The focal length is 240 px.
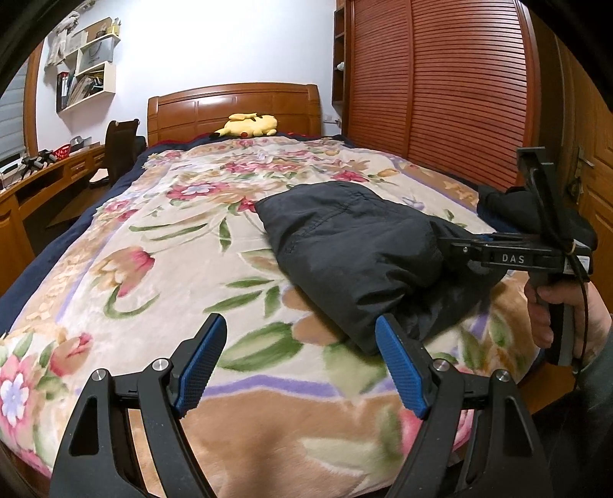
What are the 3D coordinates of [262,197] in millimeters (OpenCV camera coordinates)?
(-97, -157, 602)

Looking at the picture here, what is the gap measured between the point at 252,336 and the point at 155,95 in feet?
6.63

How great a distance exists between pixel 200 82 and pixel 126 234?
65.30 inches

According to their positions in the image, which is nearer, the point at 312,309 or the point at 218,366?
the point at 218,366

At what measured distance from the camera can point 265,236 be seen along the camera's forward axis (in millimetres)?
427

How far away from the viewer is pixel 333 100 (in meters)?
1.75

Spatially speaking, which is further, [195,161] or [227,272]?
[195,161]

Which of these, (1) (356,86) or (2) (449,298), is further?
(1) (356,86)

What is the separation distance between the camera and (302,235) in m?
0.32

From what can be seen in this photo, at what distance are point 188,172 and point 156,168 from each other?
14.31 inches

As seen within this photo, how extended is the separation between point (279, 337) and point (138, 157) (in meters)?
1.62

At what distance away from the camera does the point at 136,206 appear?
580 mm

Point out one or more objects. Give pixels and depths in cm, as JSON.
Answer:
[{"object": "floral blanket", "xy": [161, 268], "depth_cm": 33.6}]

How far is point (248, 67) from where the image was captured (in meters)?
1.41

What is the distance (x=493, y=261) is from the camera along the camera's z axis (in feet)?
0.52

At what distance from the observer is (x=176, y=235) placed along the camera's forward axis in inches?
16.84

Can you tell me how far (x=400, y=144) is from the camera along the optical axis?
3.630 feet

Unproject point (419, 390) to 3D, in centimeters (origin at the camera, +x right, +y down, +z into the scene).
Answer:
(4.1, 4.5, 6.4)
